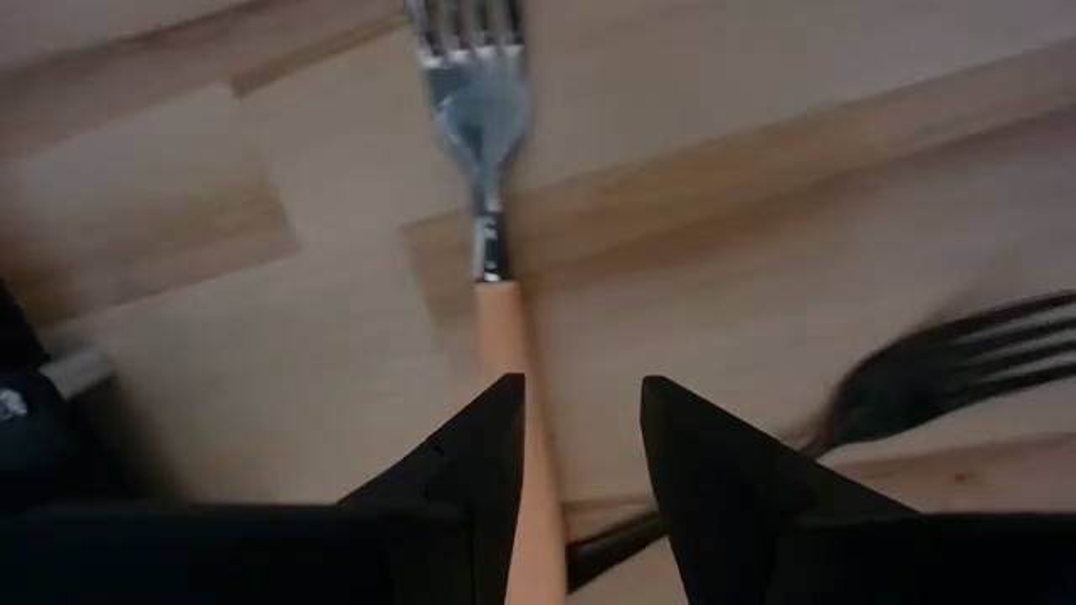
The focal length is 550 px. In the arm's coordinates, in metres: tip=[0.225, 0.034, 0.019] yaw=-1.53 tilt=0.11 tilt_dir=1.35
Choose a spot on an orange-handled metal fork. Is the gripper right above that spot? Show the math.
Orange-handled metal fork: at (498, 320)
Where the gripper would land: (594, 335)
Gap right in the picture: about -0.026 m
Gap up in the picture: about 0.003 m
Picture right, in the arm's axes = (cos(yaw), sin(yaw)) = (cos(-1.53), sin(-1.53)) = (0.041, -0.999)
Picture up, in the arm's axes = (-sin(yaw), cos(yaw)) = (0.999, 0.041)
Move = gap right * picture right + gap up * picture up = -0.026 * (0.041, -0.999) + 0.003 * (0.999, 0.041) = (0.002, 0.026) m
Target = tip + move = (0.225, 0.034) + (0.002, 0.026) = (0.227, 0.060) m
Distance to move = sqrt(0.002^2 + 0.026^2) = 0.026 m
Lined up (within 0.02 m)? 0.026 >= 0.02, so no
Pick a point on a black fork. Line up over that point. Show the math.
Black fork: at (942, 363)
Where the gripper would land: (594, 335)
Gap right in the picture: about 0.086 m
Gap up in the picture: about -0.003 m
Picture right, in the arm's axes = (cos(yaw), sin(yaw)) = (cos(-1.53), sin(-1.53)) = (0.041, -0.999)
Picture up, in the arm's axes = (-sin(yaw), cos(yaw)) = (0.999, 0.041)
Move = gap right * picture right + gap up * picture up = 0.086 * (0.041, -0.999) + (-0.003) * (0.999, 0.041) = (0.001, -0.086) m
Target = tip + move = (0.225, 0.034) + (0.001, -0.086) = (0.226, -0.052) m
Distance to move = sqrt(0.001^2 + (-0.086)^2) = 0.086 m
Lined up already (within 0.02 m)? 0.086 >= 0.02, so no
